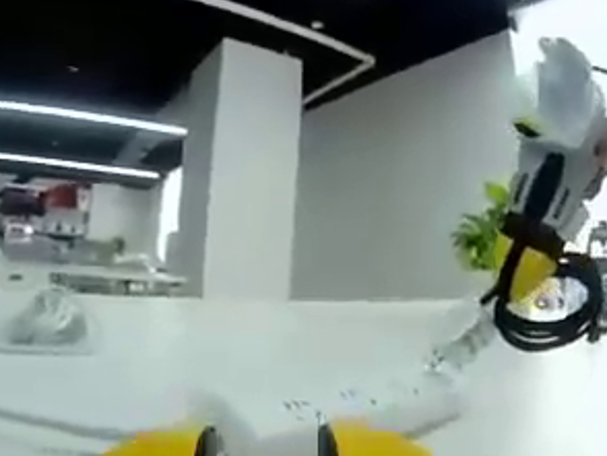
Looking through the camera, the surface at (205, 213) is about 289.0 centimeters away.
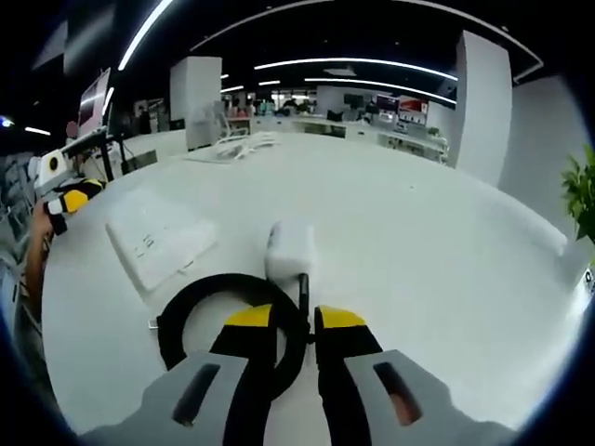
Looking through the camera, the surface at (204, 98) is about 304.0 centimeters away.
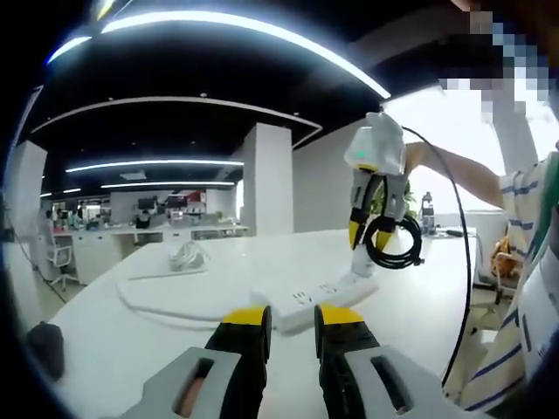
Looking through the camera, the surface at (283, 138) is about 303.8 centimeters away.
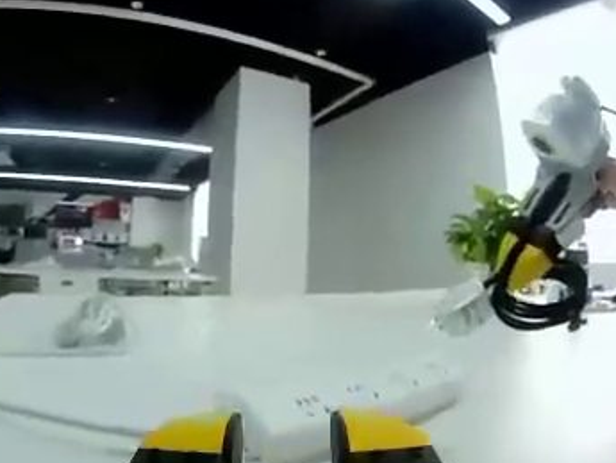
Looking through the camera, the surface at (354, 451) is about 8.7 centimeters away.
